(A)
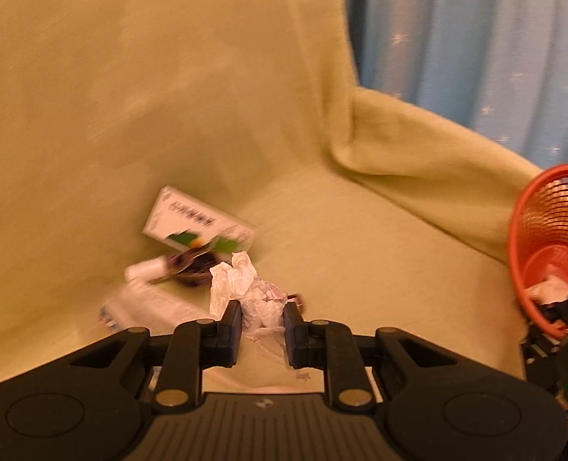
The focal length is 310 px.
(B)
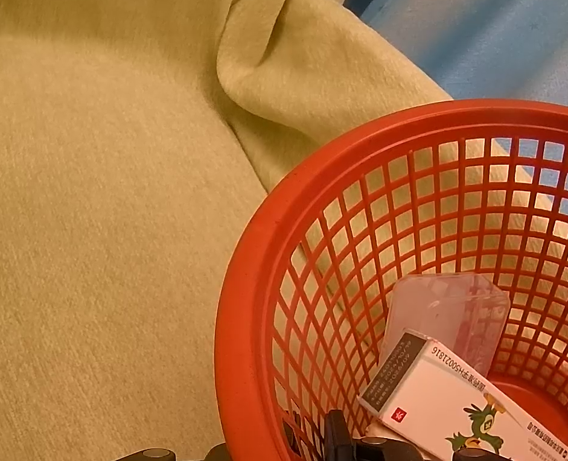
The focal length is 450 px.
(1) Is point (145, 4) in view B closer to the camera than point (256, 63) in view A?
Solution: no
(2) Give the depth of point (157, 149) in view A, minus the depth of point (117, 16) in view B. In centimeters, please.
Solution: -14.5 centimeters
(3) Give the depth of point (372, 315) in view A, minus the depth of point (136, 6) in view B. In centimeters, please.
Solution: -9.5 centimeters
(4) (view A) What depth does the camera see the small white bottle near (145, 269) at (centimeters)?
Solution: approximately 31.9 centimeters
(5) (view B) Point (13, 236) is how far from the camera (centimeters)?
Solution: approximately 20.8 centimeters
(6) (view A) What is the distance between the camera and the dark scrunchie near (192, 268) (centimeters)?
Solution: approximately 31.0 centimeters
